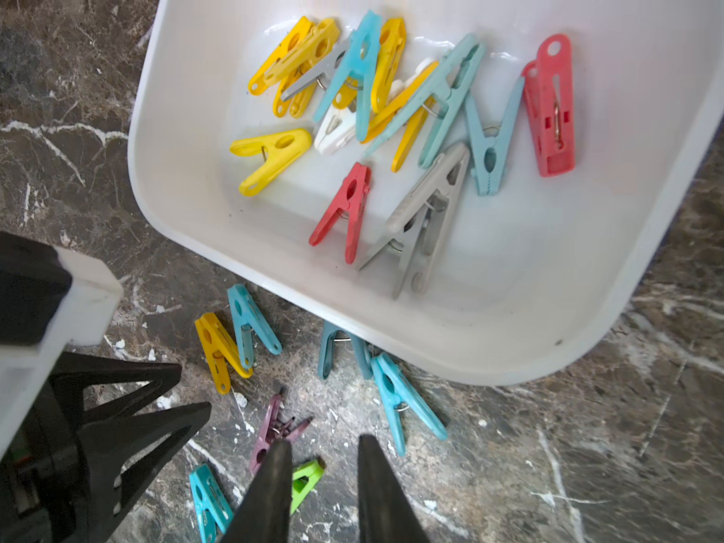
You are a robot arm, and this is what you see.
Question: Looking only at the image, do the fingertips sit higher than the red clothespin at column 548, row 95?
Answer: No.

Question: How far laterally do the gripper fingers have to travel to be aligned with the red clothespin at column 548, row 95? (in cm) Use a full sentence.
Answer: Taken left-right from the claw, the red clothespin at column 548, row 95 is located 10.3 cm right.

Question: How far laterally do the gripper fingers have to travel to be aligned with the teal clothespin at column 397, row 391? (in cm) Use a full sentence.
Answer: Taken left-right from the claw, the teal clothespin at column 397, row 391 is located 4.2 cm right.

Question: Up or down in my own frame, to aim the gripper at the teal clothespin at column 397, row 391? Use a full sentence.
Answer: In the end effector's frame, the vertical direction toward the teal clothespin at column 397, row 391 is down.

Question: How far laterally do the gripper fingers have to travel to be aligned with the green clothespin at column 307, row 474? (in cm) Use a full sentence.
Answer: Taken left-right from the claw, the green clothespin at column 307, row 474 is located 1.1 cm left.

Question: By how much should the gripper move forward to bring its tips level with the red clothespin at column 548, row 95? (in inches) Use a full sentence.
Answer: Projected onto the approach axis, the distance from the fingertips to the red clothespin at column 548, row 95 comes to 4.0 in.

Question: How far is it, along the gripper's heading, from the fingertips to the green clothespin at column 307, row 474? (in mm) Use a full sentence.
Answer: Ignoring sideways offset, the green clothespin at column 307, row 474 is ahead of the fingertips along the approach axis by 69 mm.

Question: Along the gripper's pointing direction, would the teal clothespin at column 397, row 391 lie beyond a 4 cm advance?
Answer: yes

